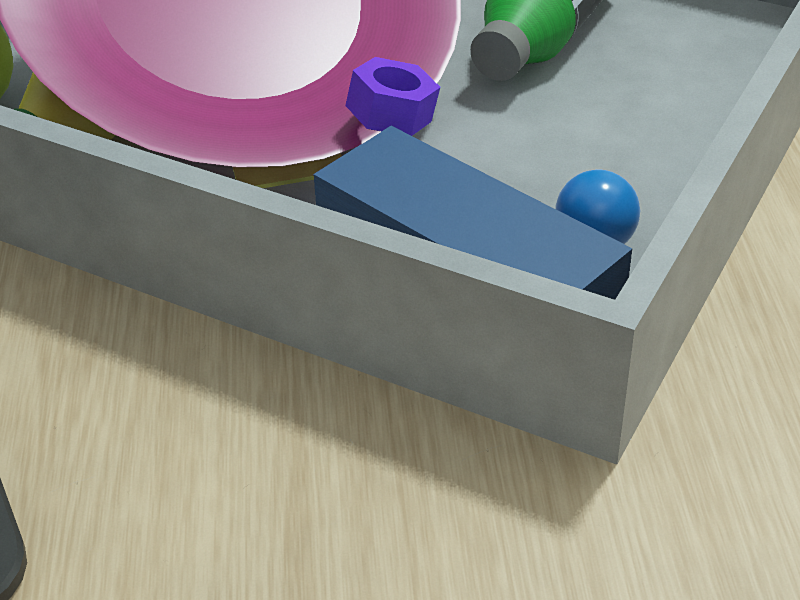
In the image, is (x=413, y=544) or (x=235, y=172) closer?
(x=413, y=544)

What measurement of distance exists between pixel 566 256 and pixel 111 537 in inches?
8.67

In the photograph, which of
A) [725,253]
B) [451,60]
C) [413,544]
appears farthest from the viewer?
[451,60]

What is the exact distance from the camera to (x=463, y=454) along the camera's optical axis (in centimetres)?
55.7

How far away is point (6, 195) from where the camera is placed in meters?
0.642

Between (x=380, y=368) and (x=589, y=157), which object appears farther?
(x=589, y=157)

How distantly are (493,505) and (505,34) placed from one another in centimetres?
29.3

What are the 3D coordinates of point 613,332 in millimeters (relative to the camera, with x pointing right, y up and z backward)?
(80, -12, -507)

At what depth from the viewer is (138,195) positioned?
594 millimetres

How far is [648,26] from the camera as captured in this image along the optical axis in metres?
0.803

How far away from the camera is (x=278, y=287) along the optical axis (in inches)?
23.08

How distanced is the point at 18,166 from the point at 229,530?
210 millimetres

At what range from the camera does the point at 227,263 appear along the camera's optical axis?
593 mm

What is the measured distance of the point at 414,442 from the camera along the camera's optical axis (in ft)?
1.844

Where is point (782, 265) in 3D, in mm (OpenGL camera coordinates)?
(182, 16, -642)

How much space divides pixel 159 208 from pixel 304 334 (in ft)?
0.276

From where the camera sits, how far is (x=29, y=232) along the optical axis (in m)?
0.652
